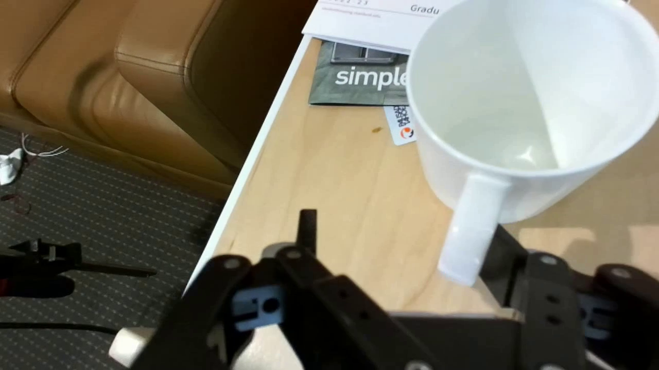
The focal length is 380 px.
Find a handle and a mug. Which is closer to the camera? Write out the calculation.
Handle: at (477, 211), depth ~ 14.0 cm
Mug: at (534, 70), depth ~ 18.8 cm
Comparison: 14.0 < 18.8
Answer: handle
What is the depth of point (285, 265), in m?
0.114
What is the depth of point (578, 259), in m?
0.197
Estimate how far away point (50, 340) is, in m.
1.139
